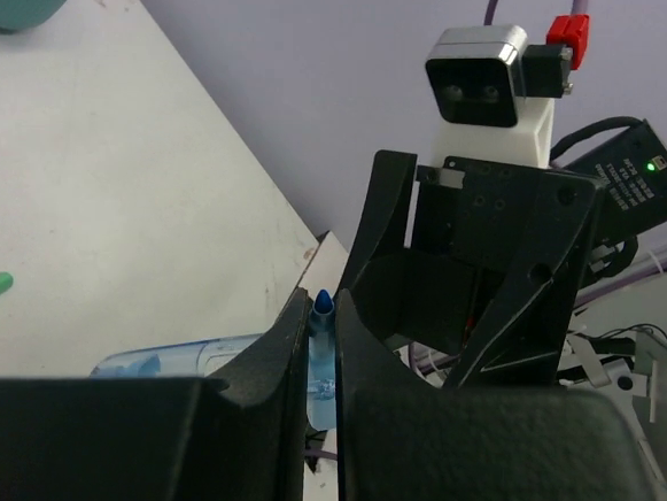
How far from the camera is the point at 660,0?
54.4cm

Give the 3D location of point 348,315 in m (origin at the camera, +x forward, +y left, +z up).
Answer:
(0.118, -0.004, -0.017)

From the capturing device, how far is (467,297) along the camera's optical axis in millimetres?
217

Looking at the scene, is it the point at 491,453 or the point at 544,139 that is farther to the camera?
the point at 544,139

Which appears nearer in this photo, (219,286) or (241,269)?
(219,286)

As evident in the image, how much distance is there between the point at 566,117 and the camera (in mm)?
628

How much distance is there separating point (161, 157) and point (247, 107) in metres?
0.245

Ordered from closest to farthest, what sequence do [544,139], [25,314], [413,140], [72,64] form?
[544,139], [25,314], [72,64], [413,140]

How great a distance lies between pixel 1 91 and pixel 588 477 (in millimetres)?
485

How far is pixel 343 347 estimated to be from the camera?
9.5cm

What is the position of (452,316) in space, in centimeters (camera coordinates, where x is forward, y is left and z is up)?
(22.4, -6.0, -3.3)

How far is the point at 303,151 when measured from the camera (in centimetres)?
73.1

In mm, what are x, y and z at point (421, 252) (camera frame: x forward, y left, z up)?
(234, -46, -1)

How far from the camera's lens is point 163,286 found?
16.73 inches

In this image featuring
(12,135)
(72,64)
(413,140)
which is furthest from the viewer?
(413,140)

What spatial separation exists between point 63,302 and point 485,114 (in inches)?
12.58

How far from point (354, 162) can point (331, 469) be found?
0.449 metres

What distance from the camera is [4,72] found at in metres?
0.393

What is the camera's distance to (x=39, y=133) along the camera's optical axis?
0.393 m

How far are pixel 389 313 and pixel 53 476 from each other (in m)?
0.211

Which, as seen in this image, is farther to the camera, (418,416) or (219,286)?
(219,286)

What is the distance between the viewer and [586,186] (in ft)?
0.561

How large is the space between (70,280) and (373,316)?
0.258m
